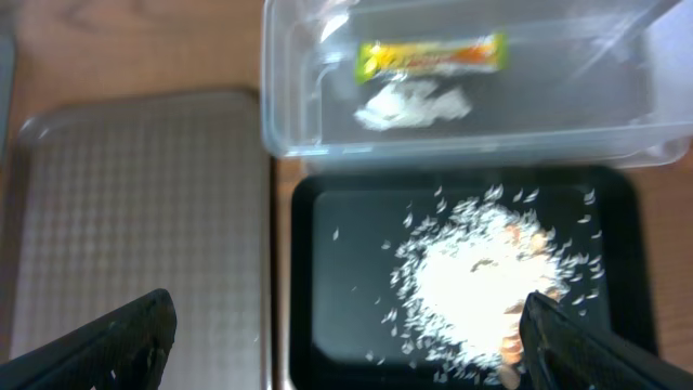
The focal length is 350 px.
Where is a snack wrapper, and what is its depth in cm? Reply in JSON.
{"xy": [470, 55], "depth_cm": 31.4}
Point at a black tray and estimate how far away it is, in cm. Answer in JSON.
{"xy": [354, 204], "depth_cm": 33.2}
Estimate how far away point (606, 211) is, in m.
0.292
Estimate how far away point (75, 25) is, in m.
0.416
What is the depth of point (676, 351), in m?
0.278
